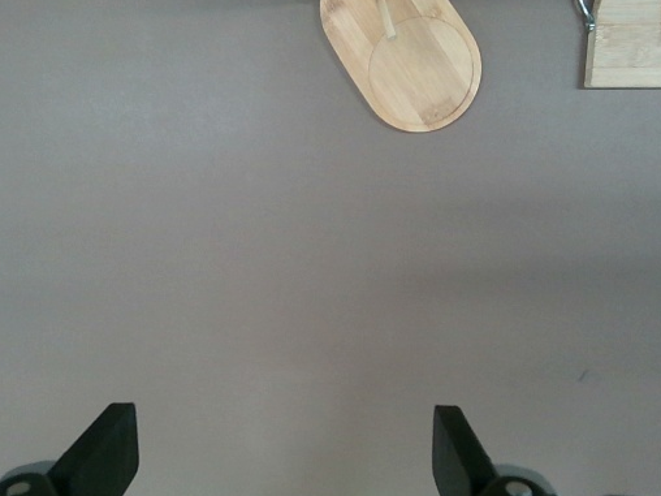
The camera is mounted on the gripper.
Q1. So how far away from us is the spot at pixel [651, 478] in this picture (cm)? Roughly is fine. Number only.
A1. 69

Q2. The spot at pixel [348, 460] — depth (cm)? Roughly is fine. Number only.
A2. 69

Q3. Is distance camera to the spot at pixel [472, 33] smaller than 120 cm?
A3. yes

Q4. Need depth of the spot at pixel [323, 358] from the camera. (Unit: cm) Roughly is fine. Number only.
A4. 66

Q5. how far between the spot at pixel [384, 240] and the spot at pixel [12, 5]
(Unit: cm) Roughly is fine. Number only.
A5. 52

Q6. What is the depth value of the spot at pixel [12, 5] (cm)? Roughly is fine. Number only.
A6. 57

